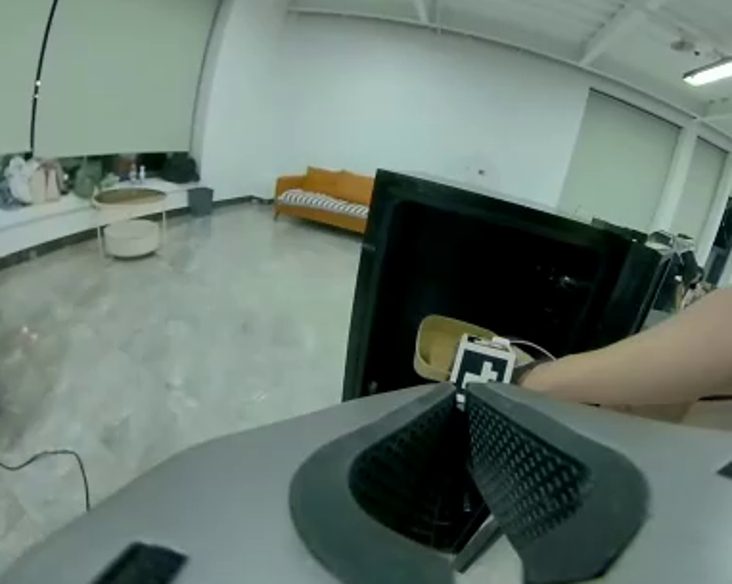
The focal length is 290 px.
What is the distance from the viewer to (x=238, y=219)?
3434 millimetres

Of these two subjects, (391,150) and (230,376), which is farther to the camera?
(391,150)

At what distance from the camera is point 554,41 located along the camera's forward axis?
2159mm

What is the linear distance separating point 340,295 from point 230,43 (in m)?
3.143

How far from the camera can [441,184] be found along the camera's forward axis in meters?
0.352

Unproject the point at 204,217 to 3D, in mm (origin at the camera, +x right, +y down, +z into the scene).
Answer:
(-1889, -782, 3262)

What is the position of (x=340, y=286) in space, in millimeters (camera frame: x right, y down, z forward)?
(-212, -45, 2446)

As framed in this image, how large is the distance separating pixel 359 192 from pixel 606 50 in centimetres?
356.5

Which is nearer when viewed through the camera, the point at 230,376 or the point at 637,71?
the point at 230,376

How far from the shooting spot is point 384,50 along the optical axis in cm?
296.7

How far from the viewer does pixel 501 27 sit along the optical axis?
2.326m

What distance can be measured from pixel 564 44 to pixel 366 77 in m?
2.590

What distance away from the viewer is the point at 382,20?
2812 mm

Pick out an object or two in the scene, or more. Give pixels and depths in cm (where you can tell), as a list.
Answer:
- container (437, 343)
- fridge (474, 261): 49.0 cm

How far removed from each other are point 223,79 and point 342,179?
1864mm

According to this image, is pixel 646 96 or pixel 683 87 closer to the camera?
pixel 683 87

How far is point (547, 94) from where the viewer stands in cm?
255.3

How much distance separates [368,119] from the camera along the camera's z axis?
3.370m
